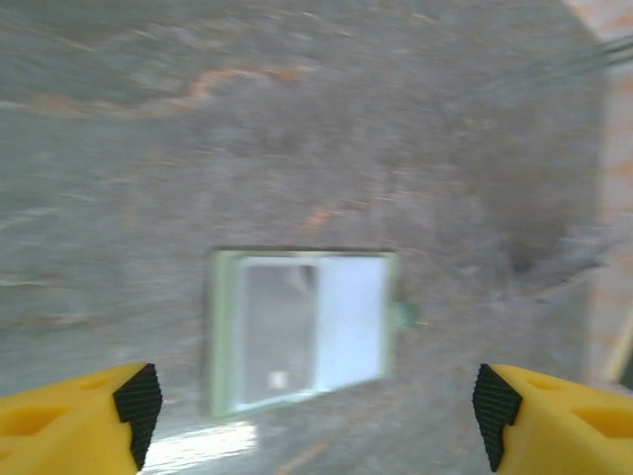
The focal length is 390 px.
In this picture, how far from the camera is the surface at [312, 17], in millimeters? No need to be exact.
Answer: Roughly 271 mm.
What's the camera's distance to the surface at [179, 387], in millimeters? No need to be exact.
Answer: Approximately 224 mm.
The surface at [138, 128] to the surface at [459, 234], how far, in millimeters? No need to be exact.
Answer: That's roughly 304 mm.
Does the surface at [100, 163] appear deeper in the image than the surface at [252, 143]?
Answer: no
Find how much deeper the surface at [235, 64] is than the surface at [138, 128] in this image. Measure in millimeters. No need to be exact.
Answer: Looks like 32 mm.
